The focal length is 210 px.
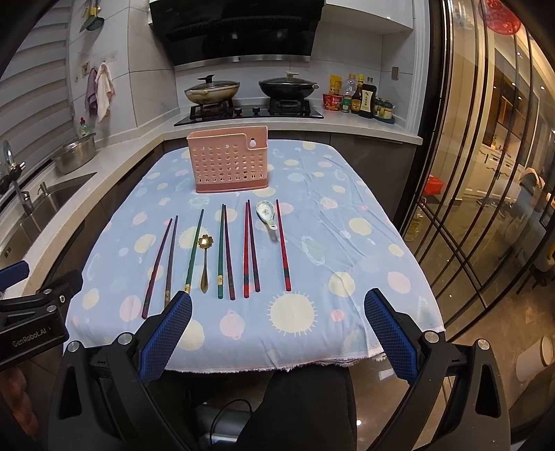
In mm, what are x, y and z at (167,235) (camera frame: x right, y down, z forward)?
(-224, 5, 391)

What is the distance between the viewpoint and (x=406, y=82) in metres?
0.858

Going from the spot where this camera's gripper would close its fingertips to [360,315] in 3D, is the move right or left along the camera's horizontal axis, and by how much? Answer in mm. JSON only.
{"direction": "right", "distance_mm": 115}

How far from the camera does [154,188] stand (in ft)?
1.745

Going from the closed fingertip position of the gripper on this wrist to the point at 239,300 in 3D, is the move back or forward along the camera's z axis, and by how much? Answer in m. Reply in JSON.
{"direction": "forward", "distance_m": 0.166}

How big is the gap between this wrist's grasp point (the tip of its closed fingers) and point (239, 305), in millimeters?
183

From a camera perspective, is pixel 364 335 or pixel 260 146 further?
pixel 260 146

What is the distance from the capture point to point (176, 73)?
104.4 centimetres

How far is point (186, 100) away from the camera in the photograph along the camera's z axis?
3.959ft

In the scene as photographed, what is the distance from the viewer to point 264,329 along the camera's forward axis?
0.864 ft

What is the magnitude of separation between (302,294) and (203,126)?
875 millimetres

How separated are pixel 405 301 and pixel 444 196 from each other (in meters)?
0.934

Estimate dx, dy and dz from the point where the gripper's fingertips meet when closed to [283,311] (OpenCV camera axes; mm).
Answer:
(5, 72, 156)

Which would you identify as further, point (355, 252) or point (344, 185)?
point (344, 185)

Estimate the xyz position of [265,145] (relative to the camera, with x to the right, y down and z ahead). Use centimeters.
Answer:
(-3.2, -21.3, 49.7)

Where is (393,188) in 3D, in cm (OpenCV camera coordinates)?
(67.1, -26.0, 112.1)

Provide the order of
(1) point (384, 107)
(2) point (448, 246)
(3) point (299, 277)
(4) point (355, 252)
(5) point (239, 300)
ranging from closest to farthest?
(5) point (239, 300), (3) point (299, 277), (4) point (355, 252), (2) point (448, 246), (1) point (384, 107)

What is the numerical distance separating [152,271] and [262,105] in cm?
125.3

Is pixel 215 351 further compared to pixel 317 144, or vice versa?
pixel 317 144

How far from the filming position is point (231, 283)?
0.313 meters

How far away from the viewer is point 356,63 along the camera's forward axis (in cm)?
107.3

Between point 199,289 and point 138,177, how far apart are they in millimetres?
643

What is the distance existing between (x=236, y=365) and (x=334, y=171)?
0.568 metres

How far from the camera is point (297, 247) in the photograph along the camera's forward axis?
1.243 feet

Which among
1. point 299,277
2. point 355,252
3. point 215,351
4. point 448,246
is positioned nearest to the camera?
point 215,351

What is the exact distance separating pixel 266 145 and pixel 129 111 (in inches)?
32.32

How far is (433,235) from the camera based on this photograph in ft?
3.160
